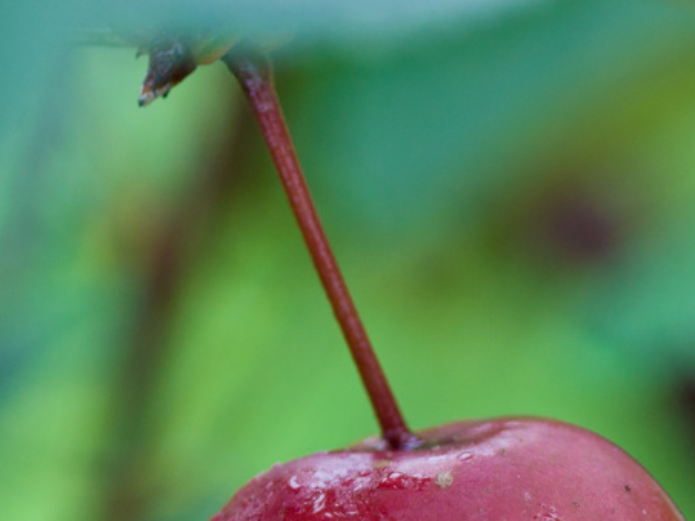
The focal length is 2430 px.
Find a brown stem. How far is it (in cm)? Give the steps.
Location: (317, 240)
Endpoints: (243, 48), (402, 446)
Size in the image = sqrt((402 - 243)^2 + (446 - 48)^2) = 429 px
Physical size: about 2.0 cm
Distance = focal length * physical size / size in the image = 2430 * 2.0 / 429 = 11.3 cm
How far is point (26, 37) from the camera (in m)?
0.08
